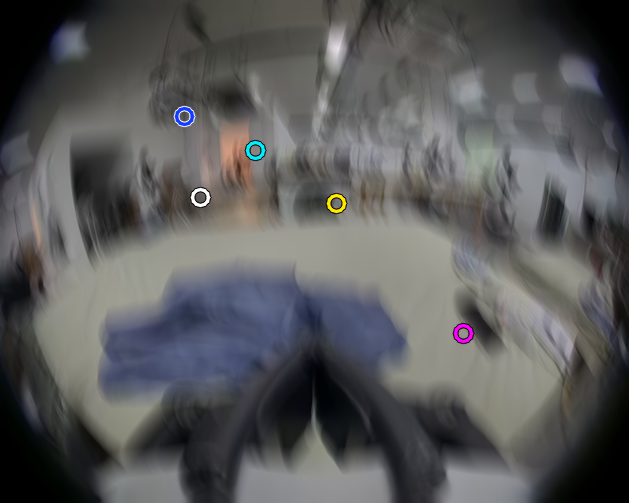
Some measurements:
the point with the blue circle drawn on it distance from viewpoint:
394cm
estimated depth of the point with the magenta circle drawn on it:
26cm
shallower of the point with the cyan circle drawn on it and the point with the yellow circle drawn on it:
the point with the yellow circle drawn on it
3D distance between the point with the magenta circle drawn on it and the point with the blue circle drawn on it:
730cm
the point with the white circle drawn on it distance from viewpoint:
141cm
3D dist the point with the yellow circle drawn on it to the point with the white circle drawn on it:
121cm
